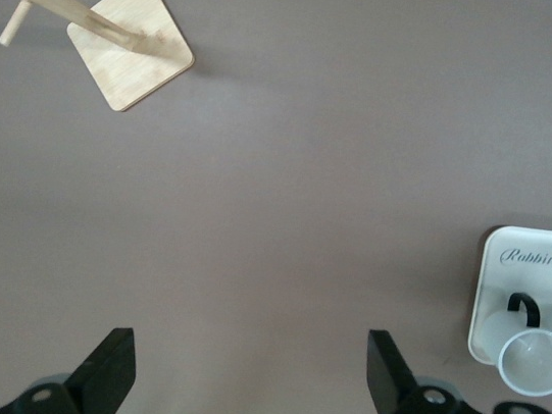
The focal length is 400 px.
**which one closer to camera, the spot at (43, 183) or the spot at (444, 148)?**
spot at (444, 148)

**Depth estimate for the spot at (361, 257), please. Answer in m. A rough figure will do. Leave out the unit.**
0.63

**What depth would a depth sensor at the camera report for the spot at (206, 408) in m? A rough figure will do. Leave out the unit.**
0.70

